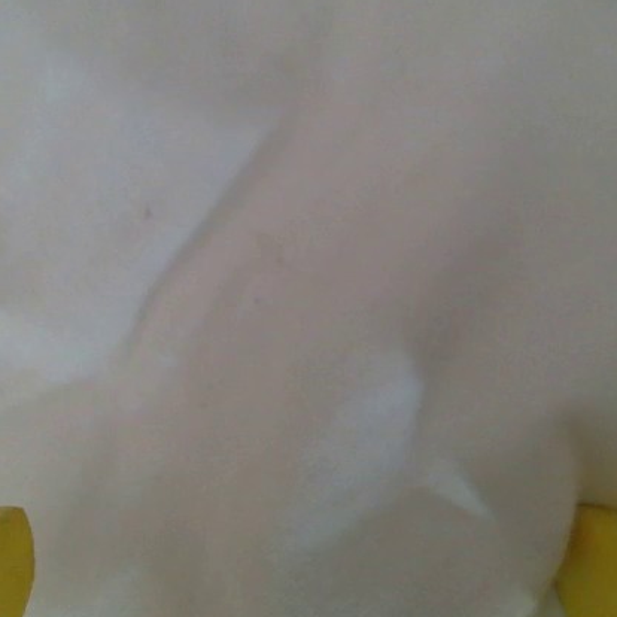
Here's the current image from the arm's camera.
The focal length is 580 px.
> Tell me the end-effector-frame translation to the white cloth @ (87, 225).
Left: 0.051 m; up: 0.029 m; forward: 0.070 m
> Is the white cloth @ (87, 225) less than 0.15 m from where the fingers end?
Yes
